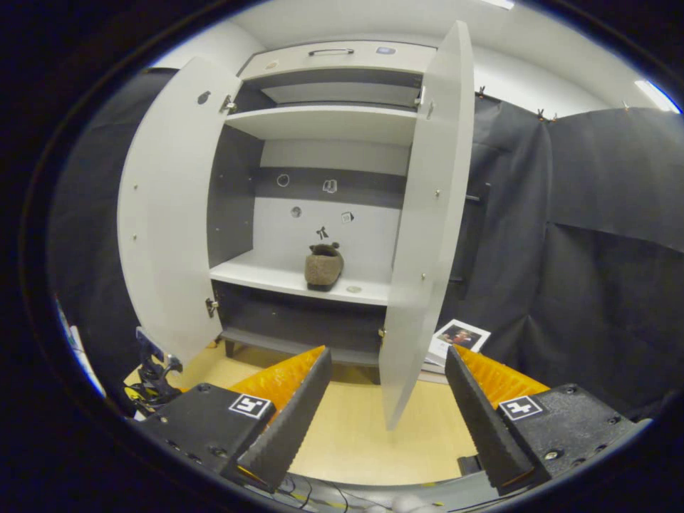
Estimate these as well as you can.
- Checking: how far is the shoe cabinet at (315,214) from my camera right now? [centimeters] A rough figure will do. Number only.
= 74
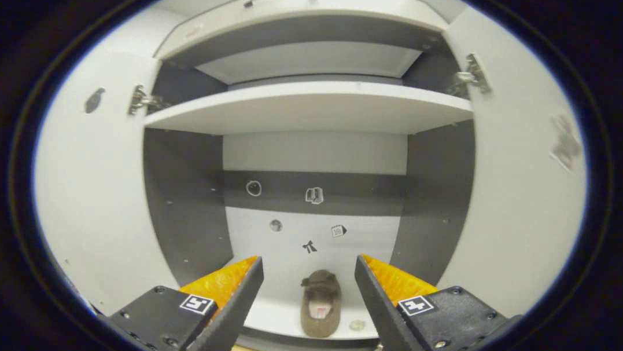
- Checking: how far is the cabinet at (308,110) from my camera right now? [centimeters] A rough figure will do. Number only.
= 24
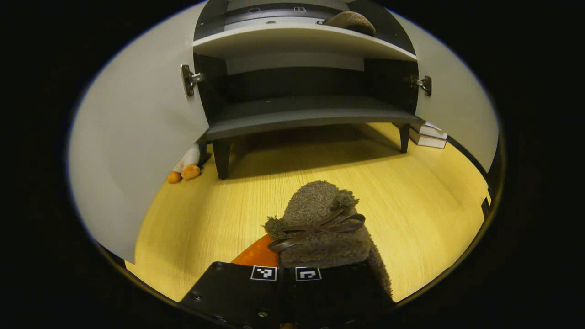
- Checking: how far is the floor at (411,201) from my camera right now? [centimeters] A rough figure will do. Number only.
= 18
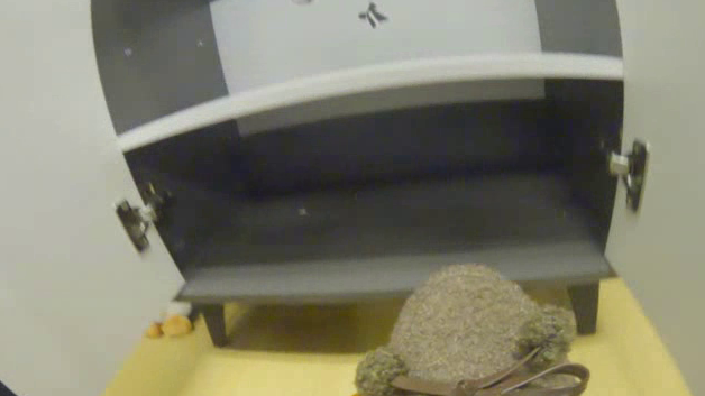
- Checking: how far is the light shelf at (372,85) from my camera right now? [centimeters] A rough figure will do. Number only.
= 24
